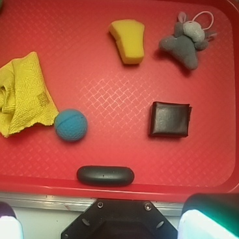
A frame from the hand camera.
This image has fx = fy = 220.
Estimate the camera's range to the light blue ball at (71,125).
25.0 cm

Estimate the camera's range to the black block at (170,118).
27.6 cm

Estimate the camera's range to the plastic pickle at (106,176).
25.8 cm

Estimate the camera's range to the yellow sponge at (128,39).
29.3 cm

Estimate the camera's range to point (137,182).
28.0 cm

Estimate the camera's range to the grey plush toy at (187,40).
29.8 cm

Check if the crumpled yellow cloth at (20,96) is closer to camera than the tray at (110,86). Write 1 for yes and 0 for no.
1

